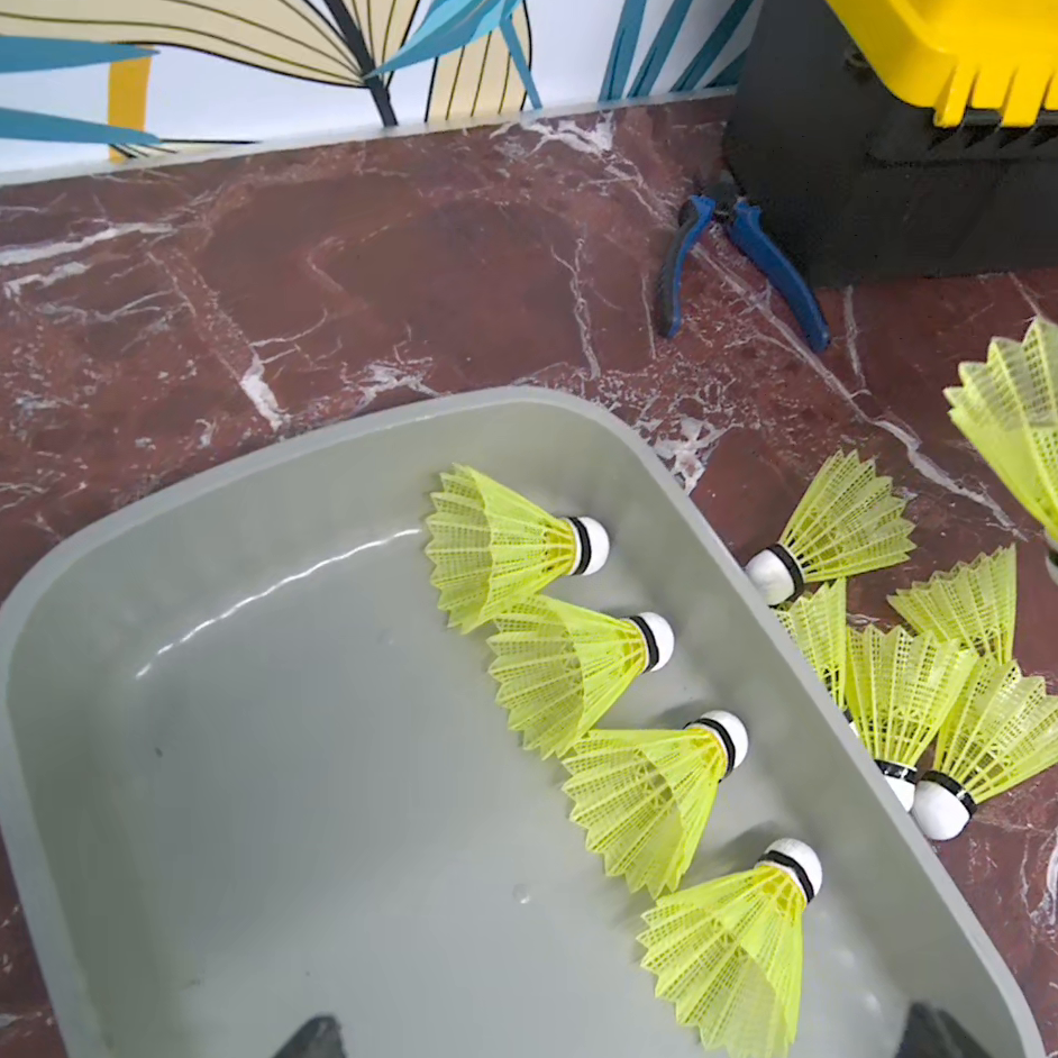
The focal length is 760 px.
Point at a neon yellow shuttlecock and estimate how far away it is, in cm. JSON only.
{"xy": [645, 780], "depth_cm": 29.5}
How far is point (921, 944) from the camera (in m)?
0.294
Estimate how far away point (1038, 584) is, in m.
0.448
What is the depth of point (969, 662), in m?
0.345
